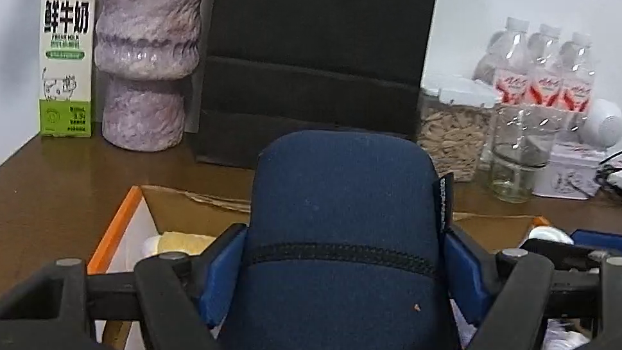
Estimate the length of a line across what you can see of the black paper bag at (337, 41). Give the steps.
Real size: about 25.5 cm
Edges: (210, 21), (425, 55)
Size in pixels = sqrt((425 - 210)^2 + (55 - 21)^2) = 218 px
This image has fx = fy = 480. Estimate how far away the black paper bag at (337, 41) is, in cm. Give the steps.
Distance from the camera = focal length * real size / size in pixels = 480 * 25.5 / 218 = 56.1 cm
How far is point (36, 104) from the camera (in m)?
0.627
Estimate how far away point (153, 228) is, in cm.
33.1
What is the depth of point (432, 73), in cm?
69.1
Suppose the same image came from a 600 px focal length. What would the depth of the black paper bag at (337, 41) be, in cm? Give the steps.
Distance from the camera = focal length * real size / size in pixels = 600 * 25.5 / 218 = 70.2 cm
